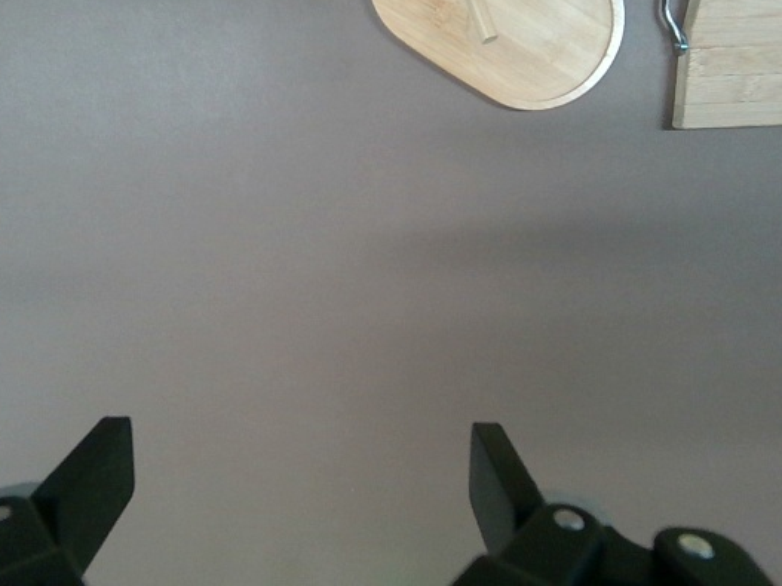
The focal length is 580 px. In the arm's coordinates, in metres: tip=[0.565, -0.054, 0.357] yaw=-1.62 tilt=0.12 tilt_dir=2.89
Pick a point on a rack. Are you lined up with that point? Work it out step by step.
Rack: pixel (512, 6)
Where the gripper would land: (336, 224)
Error right in the picture ~ 0.148 m
Error up in the picture ~ 0.182 m
Picture right, in the arm's axes = (cos(yaw), sin(yaw)) = (cos(-1.62), sin(-1.62)) = (-0.049, -0.999)
Picture up, in the arm's axes = (-sin(yaw), cos(yaw)) = (0.999, -0.049)
Move = error right * picture right + error up * picture up = 0.148 * (-0.049, -0.999) + 0.182 * (0.999, -0.049) = (0.175, -0.157) m
Goal = tip + move = (0.565, -0.054) + (0.175, -0.157) = (0.740, -0.211) m
Distance to move = sqrt(0.175**2 + (-0.157)**2) = 0.235 m
Lined up (within 0.02 m)? 0.235 >= 0.02, so no
